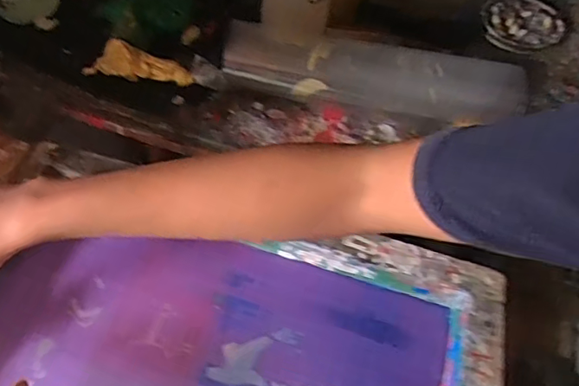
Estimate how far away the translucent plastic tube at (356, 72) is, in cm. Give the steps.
Endpoints: (224, 52), (527, 103)
Actual size ≈ 34.2 cm
Size in pixels = √((527 − 224)² + (103 − 52)²) = 307 px
Focal length ≈ 530 px
Distance = focal length × actual size ÷ size in pixels = 530 × 34.2 ÷ 307 = 59.0 cm
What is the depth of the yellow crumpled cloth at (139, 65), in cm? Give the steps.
Endpoints: (87, 67), (194, 83)
Actual size ≈ 12.8 cm
Size in pixels = √((194 − 87)² + (83 − 67)²) = 108 px
Distance = focal length × actual size ÷ size in pixels = 530 × 12.8 ÷ 108 = 62.8 cm
